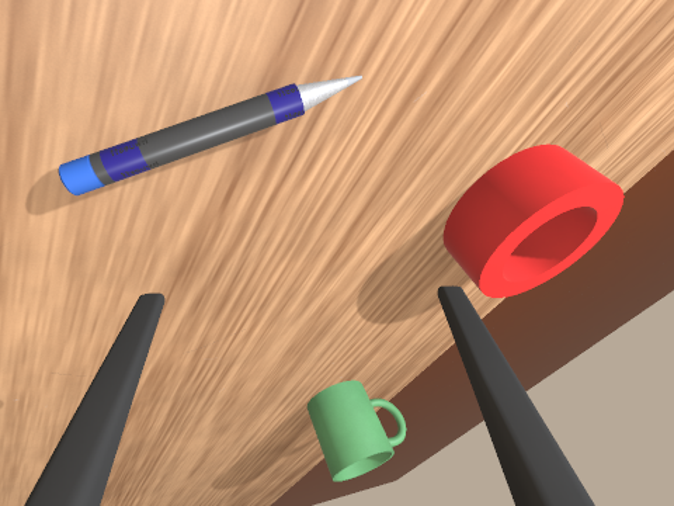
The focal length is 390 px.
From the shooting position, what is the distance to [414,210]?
0.286 meters

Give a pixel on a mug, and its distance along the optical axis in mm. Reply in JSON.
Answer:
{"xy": [353, 429], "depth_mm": 425}

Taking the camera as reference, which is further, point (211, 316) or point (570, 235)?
point (570, 235)

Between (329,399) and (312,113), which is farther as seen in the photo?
(329,399)

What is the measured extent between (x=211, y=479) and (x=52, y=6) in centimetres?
58.2

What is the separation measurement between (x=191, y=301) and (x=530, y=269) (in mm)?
271

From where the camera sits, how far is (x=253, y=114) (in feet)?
0.559

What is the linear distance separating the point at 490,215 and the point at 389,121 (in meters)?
0.106

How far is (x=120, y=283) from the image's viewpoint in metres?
0.223

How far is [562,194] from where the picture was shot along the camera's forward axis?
0.257 meters

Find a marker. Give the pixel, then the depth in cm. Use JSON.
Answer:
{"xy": [195, 135], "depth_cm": 16.6}

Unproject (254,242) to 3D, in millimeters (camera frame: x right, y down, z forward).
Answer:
(-53, -7, 245)

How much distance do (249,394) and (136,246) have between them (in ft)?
0.775

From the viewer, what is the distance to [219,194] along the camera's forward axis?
20.9 cm

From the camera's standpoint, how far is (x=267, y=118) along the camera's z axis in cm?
17.3

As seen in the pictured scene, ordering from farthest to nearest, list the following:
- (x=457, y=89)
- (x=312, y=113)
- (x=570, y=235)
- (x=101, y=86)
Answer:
(x=570, y=235) → (x=457, y=89) → (x=312, y=113) → (x=101, y=86)

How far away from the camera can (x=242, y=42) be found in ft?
0.527

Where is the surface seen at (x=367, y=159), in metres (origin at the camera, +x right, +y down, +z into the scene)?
(0.017, -0.056, 0.234)

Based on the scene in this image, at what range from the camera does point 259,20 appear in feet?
0.516
